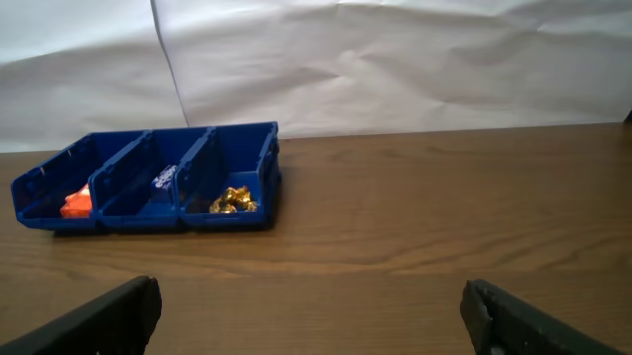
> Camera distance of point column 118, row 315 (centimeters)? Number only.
8
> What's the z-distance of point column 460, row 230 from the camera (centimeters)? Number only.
36
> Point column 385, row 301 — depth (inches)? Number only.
11
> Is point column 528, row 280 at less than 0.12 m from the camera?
no
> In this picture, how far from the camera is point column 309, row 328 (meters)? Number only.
0.27
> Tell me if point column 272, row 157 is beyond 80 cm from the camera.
no
